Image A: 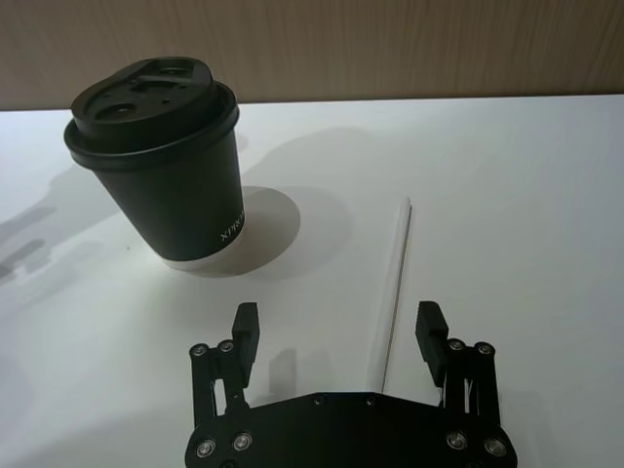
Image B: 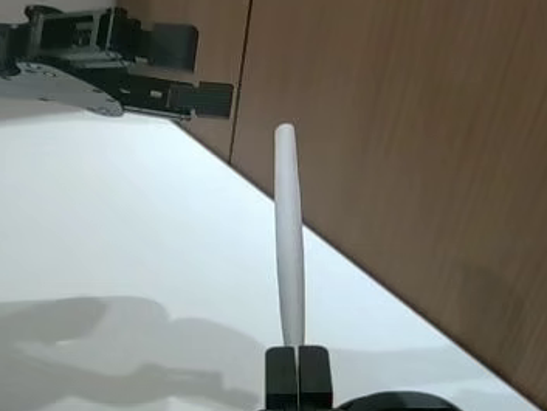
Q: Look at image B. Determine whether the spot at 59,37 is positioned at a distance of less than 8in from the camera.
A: no
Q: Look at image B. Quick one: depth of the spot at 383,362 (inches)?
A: The depth of the spot at 383,362 is 19.2in.
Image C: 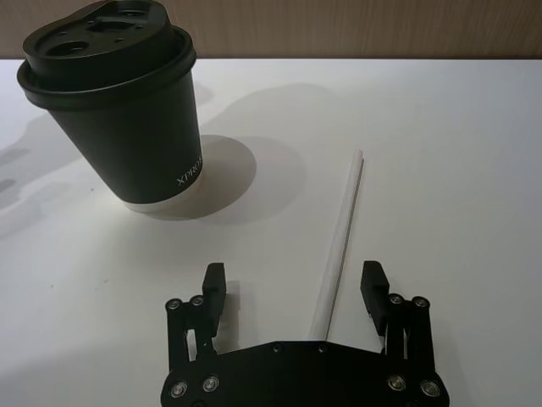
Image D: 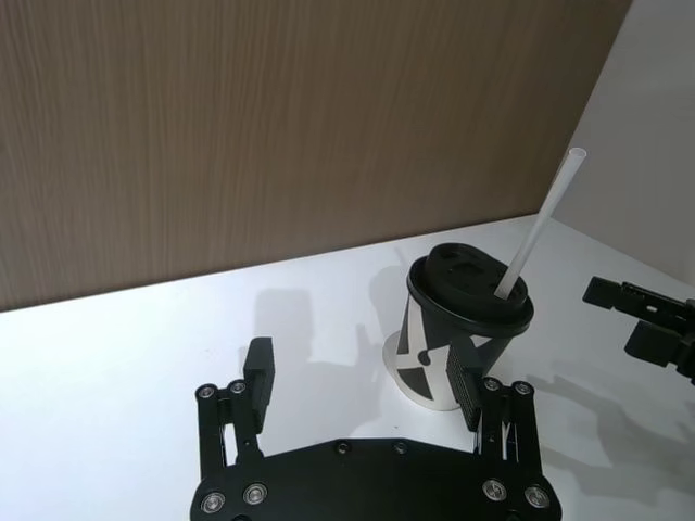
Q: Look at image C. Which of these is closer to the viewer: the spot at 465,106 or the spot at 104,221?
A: In the depth comparison of the spot at 465,106 and the spot at 104,221, the closer one is the spot at 104,221.
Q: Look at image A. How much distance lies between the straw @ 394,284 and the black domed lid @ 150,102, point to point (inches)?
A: A string stretched from the straw @ 394,284 to the black domed lid @ 150,102 would measure 6.7in.
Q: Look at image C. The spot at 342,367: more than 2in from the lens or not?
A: yes
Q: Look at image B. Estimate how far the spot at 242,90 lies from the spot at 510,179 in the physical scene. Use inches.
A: Taking depth into account, the spot at 510,179 and the spot at 242,90 are 14.3in apart.
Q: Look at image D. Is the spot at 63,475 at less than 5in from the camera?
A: no
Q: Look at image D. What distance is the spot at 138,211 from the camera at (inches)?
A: Looking through the camera, the spot at 138,211 is about 13.9in away.
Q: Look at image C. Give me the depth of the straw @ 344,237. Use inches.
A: The straw @ 344,237 lies at roughly 8.3in from the camera.
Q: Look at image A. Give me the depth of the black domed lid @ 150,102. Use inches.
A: The z-distance from the camera to the black domed lid @ 150,102 is 7.5in.
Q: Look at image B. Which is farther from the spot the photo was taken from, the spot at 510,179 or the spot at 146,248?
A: Depth comparison of the spot at 510,179 and the spot at 146,248: the farther is the spot at 146,248.
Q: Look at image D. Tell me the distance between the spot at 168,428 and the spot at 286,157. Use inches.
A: The direct distance between the spot at 168,428 and the spot at 286,157 works out to 10.1in.
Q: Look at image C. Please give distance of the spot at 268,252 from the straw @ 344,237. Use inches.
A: The segment joining the spot at 268,252 and the straw @ 344,237 has a length of 1.9in.
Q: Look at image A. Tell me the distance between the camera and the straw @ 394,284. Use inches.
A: The picture puts the straw @ 394,284 at a depth of 9.4in.
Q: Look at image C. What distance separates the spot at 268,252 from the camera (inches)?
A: The distance between the camera and the spot at 268,252 comes out to 8.1in.
